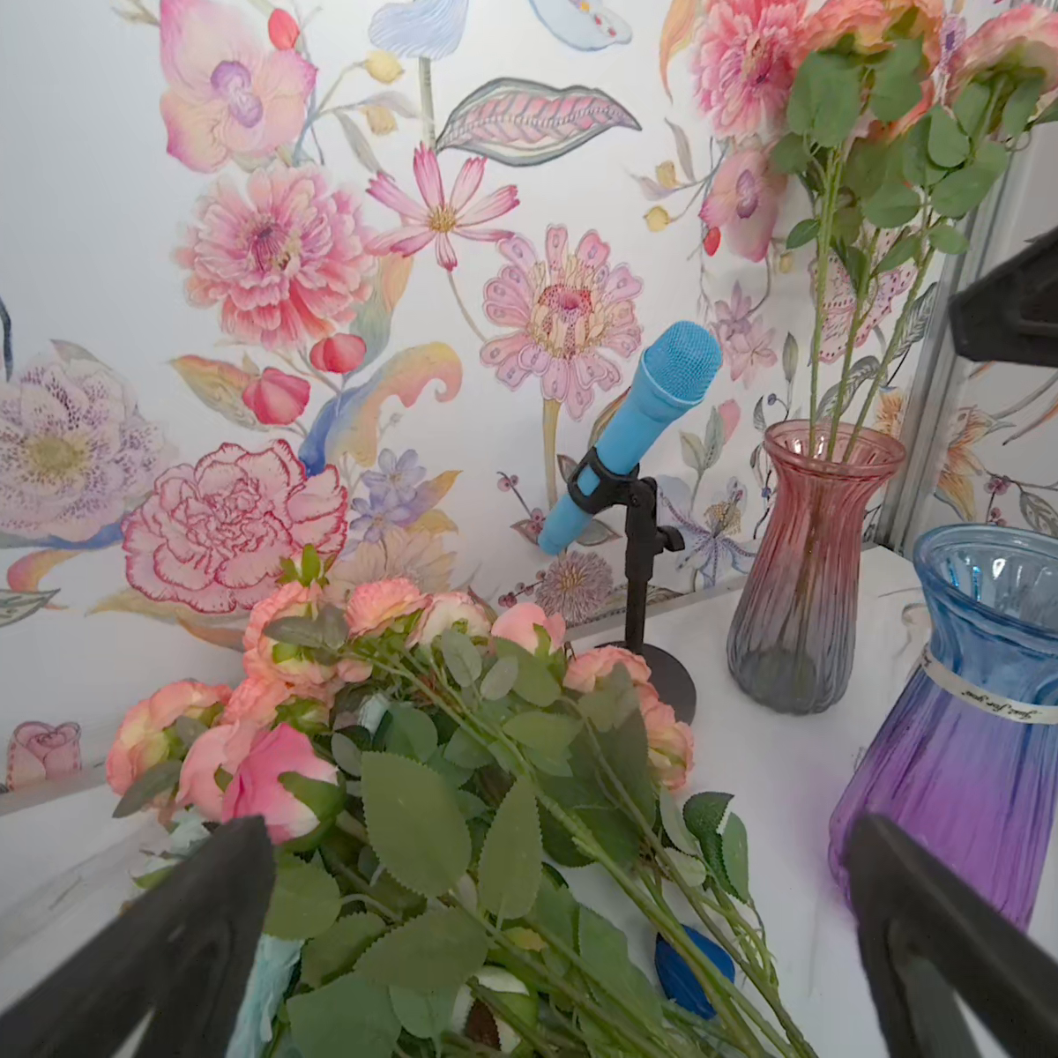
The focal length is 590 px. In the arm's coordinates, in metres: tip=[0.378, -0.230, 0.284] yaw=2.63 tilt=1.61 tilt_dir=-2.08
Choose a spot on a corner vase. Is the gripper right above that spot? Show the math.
Corner vase: at (811, 568)
Going straight down, the gripper lands: below the image
Offset right in the image ≈ 0.197 m
Offset up in the image ≈ 0.332 m
Image right, in the arm's axes = (cos(yaw), sin(yaw)) = (cos(2.63), sin(2.63)) = (-0.872, 0.490)
Image up, in the arm's axes = (-sin(yaw), cos(yaw)) = (-0.490, -0.872)
Move = offset right · image right + offset up · image up = 0.197 · (-0.872, 0.490) + 0.332 · (-0.490, -0.872) = (-0.334, -0.193) m
Target = tip + move = (0.378, -0.230) + (-0.334, -0.193) = (0.044, -0.423) m
Distance to move = √((-0.334)² + (-0.193)²) = 0.386 m
Lined up (within 0.02 m)? 0.386 ≥ 0.02, so no
